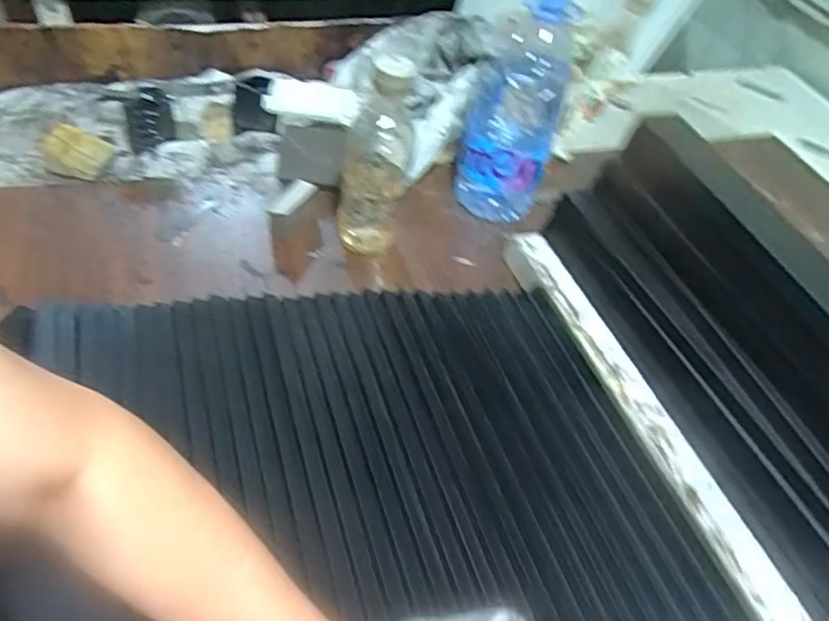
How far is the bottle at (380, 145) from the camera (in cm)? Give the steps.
Edge pixels: (396, 55), (360, 257)
Physical size ≈ 22.1 cm
Size in pixels = √((396 - 360)² + (257 - 55)²) = 205 px
Focal length ≈ 570 px
Depth = focal length × physical size / size in pixels = 570 × 22.1 / 205 = 61.4 cm
